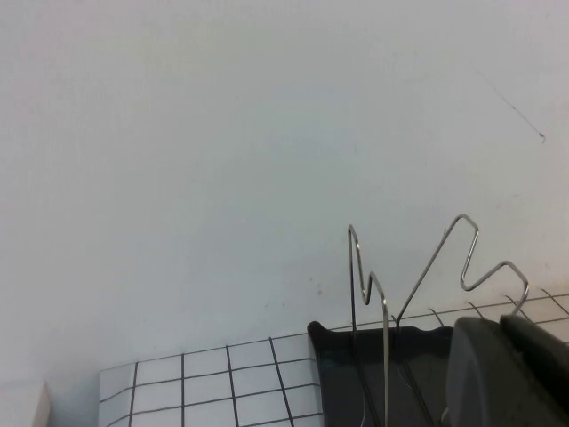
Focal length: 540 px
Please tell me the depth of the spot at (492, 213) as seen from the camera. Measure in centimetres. 61.8 cm
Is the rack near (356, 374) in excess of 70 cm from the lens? no
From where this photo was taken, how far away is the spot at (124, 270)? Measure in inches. 22.0 in
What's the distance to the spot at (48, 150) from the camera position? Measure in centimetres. 49.3 cm
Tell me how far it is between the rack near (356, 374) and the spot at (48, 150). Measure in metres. 0.377 m
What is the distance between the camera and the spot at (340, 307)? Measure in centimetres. 63.5 cm
